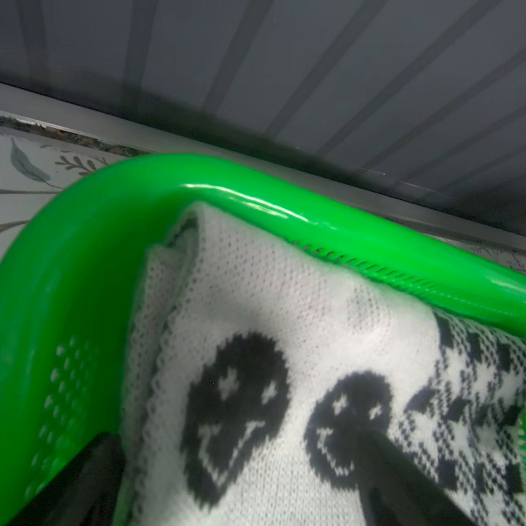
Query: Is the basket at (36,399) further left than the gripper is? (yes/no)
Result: yes
